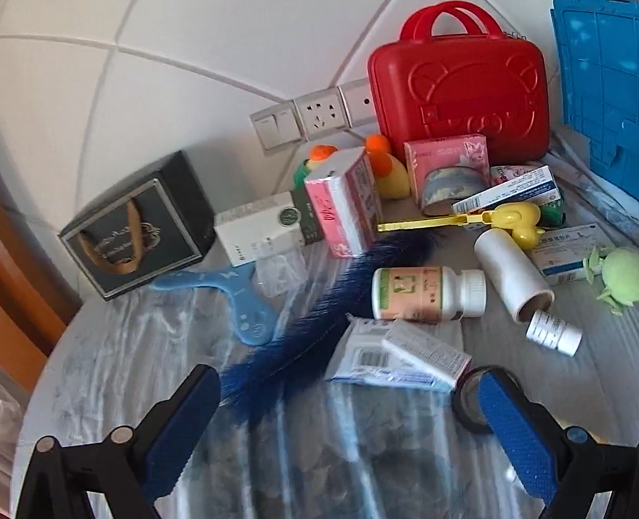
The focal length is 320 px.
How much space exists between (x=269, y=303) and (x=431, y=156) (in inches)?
11.33

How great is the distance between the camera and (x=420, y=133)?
1.390 feet

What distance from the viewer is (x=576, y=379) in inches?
7.23

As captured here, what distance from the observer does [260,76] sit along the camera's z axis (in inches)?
18.93

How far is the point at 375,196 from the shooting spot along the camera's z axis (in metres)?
0.400

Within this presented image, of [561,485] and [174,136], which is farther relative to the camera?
[174,136]

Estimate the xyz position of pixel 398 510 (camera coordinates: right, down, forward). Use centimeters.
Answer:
(5.1, 17.6, 16.4)

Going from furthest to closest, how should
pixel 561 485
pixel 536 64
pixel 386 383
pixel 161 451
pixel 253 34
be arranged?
pixel 253 34 > pixel 536 64 > pixel 386 383 > pixel 161 451 > pixel 561 485

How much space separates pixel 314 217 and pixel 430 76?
26.6cm

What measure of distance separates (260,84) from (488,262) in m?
0.465

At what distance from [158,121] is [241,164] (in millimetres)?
188

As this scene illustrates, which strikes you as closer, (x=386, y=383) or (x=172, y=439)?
(x=172, y=439)

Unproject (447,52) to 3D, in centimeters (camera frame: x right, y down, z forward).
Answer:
(17.4, -30.1, 35.3)

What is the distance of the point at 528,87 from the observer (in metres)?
0.362

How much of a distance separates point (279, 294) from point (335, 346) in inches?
4.62

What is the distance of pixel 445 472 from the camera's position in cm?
17.5

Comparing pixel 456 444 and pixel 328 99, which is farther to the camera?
pixel 328 99

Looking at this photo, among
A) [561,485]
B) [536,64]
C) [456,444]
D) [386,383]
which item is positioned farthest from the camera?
[536,64]

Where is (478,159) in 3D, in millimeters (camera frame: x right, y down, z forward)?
(219, -144, 386)

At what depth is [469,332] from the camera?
0.861 ft

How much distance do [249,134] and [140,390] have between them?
45.4 cm

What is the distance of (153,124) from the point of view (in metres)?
0.490

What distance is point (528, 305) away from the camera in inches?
9.65
